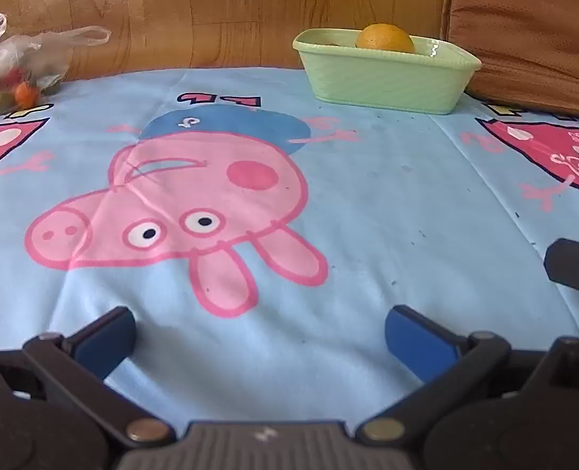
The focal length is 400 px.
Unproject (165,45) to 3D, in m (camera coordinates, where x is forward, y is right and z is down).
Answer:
(0.460, -0.159, -0.247)

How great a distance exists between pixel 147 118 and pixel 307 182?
6.32 inches

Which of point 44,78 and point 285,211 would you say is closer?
point 285,211

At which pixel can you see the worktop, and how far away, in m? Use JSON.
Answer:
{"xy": [363, 193], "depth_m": 0.221}

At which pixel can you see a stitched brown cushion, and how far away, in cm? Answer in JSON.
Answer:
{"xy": [540, 22], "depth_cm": 41.9}

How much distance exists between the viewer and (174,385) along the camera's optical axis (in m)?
0.127

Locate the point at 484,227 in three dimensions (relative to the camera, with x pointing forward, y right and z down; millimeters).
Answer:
(197, 105, -3)

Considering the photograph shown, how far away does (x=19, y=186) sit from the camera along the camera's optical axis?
0.223m

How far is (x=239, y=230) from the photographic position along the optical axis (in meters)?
0.192

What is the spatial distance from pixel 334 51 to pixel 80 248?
0.237m

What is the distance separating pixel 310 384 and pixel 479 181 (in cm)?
17.5

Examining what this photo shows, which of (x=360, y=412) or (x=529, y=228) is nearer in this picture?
(x=360, y=412)

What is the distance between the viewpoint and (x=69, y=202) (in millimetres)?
209

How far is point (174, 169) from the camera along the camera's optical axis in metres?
0.238

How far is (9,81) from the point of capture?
1.086ft

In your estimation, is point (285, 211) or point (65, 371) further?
point (285, 211)

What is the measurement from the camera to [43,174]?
0.234 meters

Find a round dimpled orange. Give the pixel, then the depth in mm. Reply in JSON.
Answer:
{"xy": [384, 39], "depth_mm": 367}

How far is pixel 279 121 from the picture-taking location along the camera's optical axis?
29.8 cm

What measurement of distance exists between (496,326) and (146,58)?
488 mm
